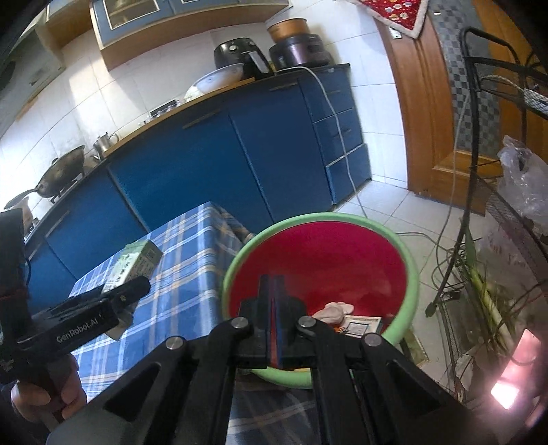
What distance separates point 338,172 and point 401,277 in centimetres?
98.6

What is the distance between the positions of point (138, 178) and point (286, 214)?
26.33 inches

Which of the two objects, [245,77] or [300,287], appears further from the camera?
[245,77]

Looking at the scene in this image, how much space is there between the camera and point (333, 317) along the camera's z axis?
0.375m

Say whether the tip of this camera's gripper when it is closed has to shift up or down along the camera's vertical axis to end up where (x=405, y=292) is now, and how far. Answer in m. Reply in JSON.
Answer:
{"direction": "down", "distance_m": 0.029}

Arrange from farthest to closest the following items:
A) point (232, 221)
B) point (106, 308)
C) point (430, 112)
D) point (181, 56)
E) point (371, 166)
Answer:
point (371, 166)
point (181, 56)
point (430, 112)
point (232, 221)
point (106, 308)

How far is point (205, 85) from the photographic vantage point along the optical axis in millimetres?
631

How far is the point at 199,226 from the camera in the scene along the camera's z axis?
38.3 cm

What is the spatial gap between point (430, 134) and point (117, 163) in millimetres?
1304

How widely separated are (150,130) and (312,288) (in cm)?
66.3

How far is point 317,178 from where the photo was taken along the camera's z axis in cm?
103.8

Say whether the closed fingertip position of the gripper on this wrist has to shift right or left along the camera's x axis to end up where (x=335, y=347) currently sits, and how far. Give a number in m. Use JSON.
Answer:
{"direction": "right", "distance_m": 0.021}

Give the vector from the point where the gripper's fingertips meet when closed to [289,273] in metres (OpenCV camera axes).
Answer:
(0.030, 0.047, 0.236)

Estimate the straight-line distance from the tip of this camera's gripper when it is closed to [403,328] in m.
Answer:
0.122

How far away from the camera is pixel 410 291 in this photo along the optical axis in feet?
0.517

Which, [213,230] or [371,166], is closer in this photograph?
[213,230]

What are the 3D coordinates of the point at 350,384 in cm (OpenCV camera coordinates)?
(2.2, 4.5, 4.4)

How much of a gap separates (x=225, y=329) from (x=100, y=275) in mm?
548

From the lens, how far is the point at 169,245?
372mm

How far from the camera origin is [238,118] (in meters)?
0.712

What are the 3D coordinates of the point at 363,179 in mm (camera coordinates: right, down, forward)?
(593, -305, 1248)

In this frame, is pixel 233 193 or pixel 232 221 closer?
pixel 232 221

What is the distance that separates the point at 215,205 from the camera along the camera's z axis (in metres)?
0.468

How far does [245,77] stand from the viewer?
0.712 m

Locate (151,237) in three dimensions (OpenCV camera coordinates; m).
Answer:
(-0.283, 0.025, 0.438)

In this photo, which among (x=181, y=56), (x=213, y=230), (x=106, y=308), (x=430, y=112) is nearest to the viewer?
(x=106, y=308)

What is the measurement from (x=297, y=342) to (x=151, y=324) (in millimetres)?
241
